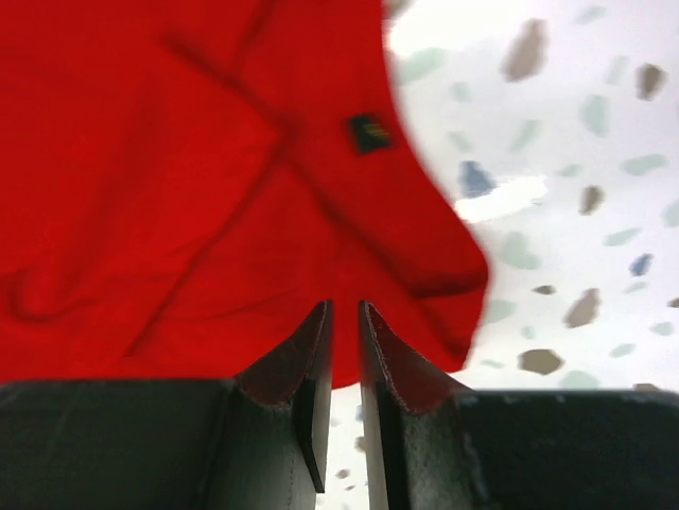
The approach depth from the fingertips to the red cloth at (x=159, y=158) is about 7.3 cm.
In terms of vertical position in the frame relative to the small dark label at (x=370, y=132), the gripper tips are further down.
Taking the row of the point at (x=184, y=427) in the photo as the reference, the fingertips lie above it.
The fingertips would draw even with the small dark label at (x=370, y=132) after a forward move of 6.9 cm.
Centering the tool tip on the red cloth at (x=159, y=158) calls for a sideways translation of 8.3 cm to the left.
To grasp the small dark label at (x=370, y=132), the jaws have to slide right.
